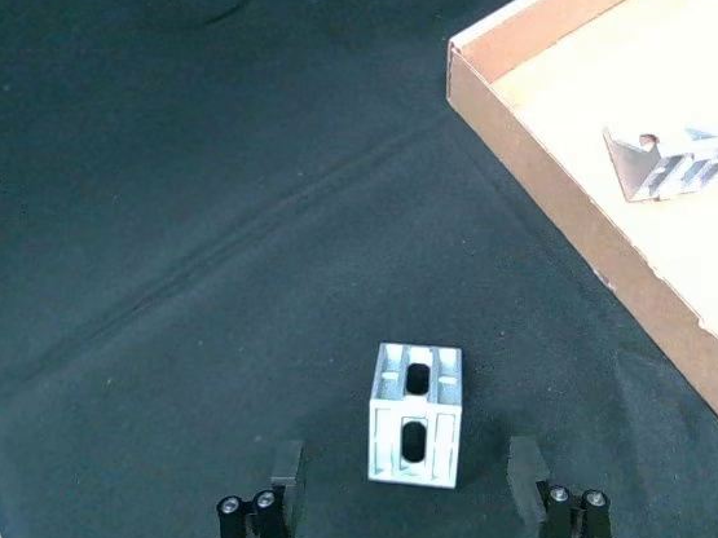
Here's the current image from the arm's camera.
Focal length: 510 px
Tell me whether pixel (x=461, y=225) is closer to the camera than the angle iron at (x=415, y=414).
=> no
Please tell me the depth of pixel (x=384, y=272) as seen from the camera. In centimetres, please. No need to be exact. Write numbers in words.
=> twenty-three centimetres
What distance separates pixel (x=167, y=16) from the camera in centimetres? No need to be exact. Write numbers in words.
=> thirty centimetres
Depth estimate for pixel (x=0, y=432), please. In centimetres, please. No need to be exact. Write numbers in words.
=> twenty-three centimetres
